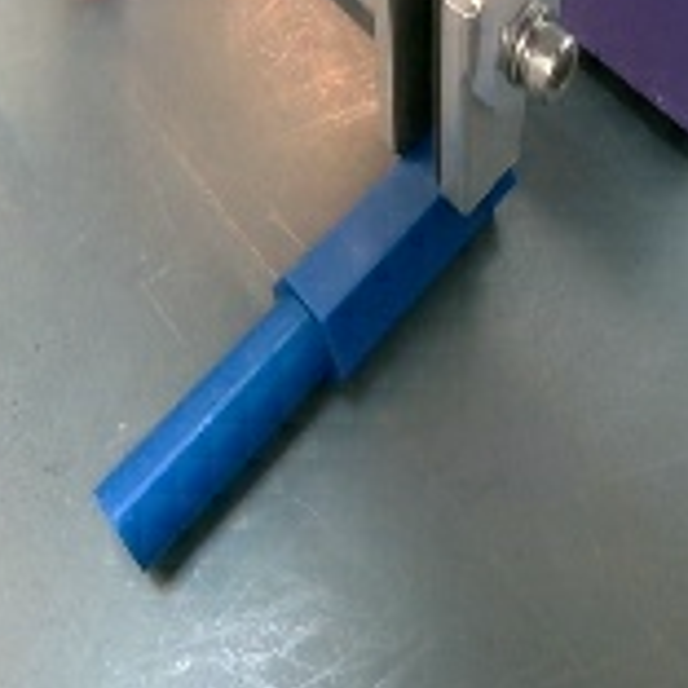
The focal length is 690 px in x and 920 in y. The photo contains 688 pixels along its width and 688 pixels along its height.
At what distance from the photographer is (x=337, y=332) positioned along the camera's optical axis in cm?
14.4

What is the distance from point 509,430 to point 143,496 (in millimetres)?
73

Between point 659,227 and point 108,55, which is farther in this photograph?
point 108,55

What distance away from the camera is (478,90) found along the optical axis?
0.412ft

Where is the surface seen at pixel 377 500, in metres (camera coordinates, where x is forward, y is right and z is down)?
(0.140, 0.007, 0.023)

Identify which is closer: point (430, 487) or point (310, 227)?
point (430, 487)

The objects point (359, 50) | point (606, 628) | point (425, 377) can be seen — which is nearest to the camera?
point (606, 628)

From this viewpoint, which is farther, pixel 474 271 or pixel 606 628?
pixel 474 271

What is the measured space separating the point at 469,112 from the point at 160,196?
0.080m

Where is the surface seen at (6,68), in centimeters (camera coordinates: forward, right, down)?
(19.0, -9.0, -5.6)

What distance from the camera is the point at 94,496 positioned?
14.3cm

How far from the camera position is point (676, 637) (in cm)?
12.7

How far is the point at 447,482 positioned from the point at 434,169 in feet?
0.172

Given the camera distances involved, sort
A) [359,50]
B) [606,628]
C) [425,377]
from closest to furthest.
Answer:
[606,628] → [425,377] → [359,50]

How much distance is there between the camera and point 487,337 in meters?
0.153

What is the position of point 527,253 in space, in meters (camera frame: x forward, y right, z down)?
(0.161, 0.044, -0.016)

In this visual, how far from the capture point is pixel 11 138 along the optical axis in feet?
0.593

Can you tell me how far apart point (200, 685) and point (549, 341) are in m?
0.088

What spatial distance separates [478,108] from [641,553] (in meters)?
0.074

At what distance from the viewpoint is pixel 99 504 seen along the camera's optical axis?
0.468ft

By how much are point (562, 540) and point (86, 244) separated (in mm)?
118

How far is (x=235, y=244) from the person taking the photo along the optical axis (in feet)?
0.542

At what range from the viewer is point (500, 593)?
132 mm
